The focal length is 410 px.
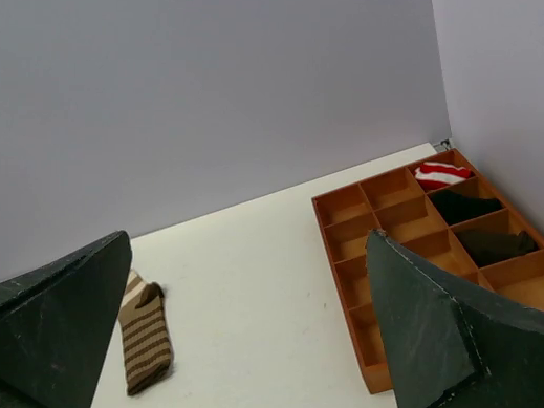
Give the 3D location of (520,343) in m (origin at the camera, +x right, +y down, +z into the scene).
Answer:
(0.037, 0.021, 0.063)

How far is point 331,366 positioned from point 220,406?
0.156 meters

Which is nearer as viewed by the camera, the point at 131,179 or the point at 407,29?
the point at 407,29

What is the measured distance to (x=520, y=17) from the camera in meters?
0.448

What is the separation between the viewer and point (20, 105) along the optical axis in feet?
2.436

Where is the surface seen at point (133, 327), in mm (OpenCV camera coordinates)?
(-239, 213, 706)

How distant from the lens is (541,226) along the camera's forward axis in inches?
22.07

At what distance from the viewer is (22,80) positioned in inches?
28.15

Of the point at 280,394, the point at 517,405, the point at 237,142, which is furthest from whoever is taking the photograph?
the point at 237,142

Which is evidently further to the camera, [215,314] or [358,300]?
[215,314]

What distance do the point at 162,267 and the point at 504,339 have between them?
0.801m

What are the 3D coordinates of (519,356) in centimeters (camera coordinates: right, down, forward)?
(3.7, 2.3, 6.3)

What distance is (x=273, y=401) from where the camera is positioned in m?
0.527

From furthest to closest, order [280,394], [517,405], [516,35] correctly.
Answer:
[280,394]
[516,35]
[517,405]

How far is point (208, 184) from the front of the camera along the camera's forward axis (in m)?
0.869

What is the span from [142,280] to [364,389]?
0.481 m

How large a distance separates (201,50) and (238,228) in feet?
1.131

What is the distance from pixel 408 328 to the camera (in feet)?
0.358

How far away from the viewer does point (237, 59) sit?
2.348 feet

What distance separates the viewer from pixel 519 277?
52.2cm

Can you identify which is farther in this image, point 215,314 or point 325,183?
point 325,183

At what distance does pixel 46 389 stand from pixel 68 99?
76.1 cm

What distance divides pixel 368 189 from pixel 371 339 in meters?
0.280
